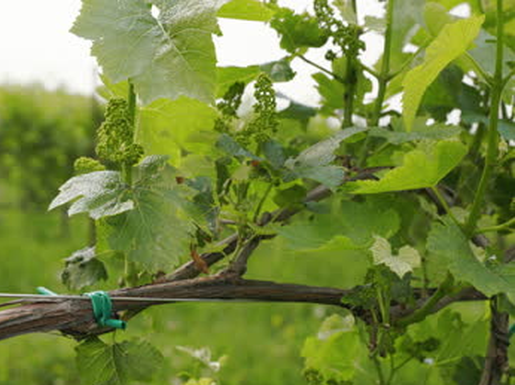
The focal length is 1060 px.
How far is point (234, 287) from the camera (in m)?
0.712
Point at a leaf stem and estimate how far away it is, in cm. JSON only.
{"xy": [427, 303], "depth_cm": 73.9}
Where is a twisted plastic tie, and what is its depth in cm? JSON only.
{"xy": [97, 308], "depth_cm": 66.9}
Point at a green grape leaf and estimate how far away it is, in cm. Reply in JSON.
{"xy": [343, 228], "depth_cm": 75.2}
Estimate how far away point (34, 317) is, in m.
0.653
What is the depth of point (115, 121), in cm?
65.5
